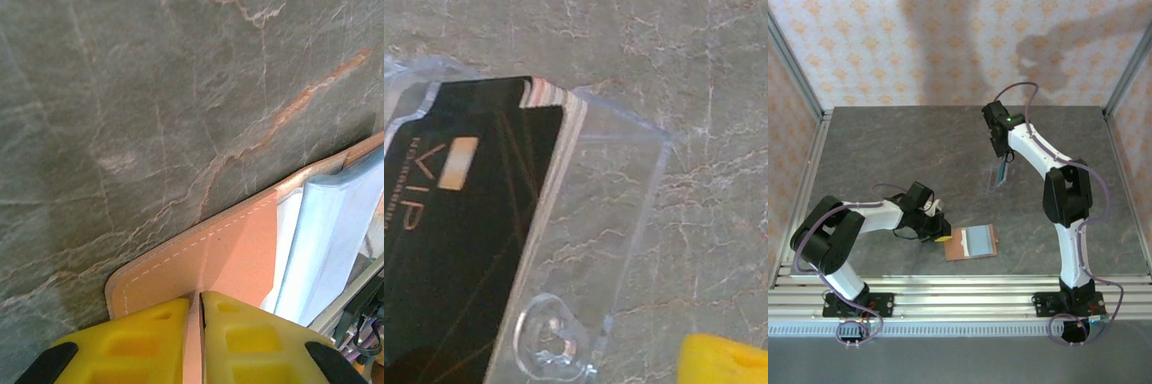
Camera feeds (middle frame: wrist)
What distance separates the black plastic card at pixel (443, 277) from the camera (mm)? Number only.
93
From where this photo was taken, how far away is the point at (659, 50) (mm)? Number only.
233
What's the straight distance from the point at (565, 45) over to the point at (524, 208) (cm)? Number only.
13.7
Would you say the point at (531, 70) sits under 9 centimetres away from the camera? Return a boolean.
false
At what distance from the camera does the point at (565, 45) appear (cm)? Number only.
20.9
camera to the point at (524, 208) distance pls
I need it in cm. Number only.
8.7
